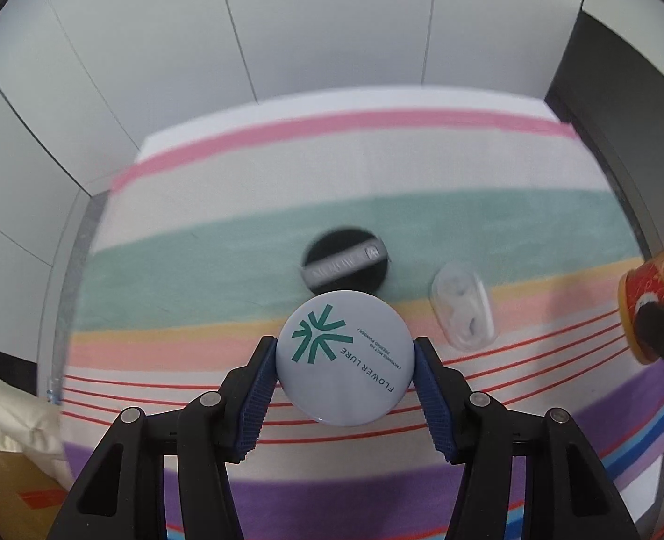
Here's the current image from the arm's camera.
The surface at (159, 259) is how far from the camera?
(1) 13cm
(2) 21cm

2

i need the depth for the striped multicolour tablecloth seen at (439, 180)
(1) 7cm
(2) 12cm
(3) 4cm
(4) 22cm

4

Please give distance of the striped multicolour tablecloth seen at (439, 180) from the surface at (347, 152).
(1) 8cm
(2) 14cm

1

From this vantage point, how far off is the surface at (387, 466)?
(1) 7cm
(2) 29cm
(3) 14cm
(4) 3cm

3

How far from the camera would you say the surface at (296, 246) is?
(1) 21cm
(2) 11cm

1

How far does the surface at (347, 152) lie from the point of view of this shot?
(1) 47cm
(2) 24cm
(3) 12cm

2

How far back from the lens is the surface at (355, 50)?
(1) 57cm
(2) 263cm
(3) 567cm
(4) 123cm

1

